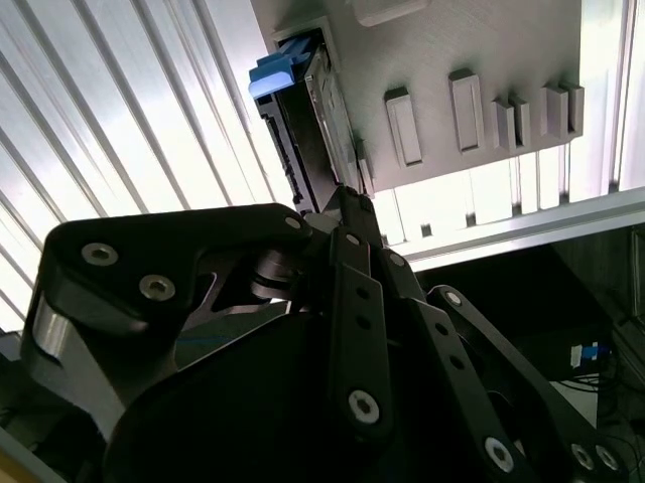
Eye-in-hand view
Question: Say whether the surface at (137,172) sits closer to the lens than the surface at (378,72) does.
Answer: no

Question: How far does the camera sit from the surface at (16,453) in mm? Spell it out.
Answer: six hundred thirty-five millimetres

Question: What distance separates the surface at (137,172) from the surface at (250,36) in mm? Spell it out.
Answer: one hundred fifty millimetres

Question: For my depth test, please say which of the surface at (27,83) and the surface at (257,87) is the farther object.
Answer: the surface at (27,83)

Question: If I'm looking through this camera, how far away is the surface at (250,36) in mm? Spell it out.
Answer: two hundred eighty-one millimetres

